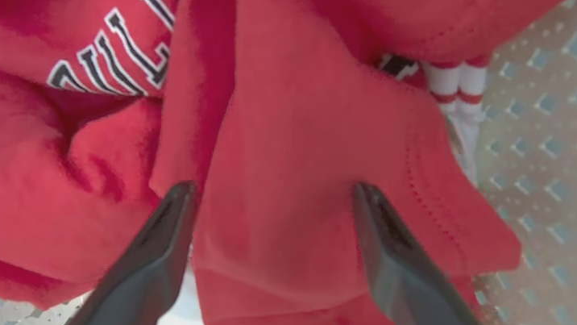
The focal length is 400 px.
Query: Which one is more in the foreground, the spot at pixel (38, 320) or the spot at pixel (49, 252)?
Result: the spot at pixel (49, 252)
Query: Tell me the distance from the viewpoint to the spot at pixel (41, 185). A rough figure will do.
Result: around 11 cm
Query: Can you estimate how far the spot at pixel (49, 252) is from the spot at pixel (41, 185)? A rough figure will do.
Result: around 2 cm
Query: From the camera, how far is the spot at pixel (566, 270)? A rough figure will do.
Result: around 13 cm
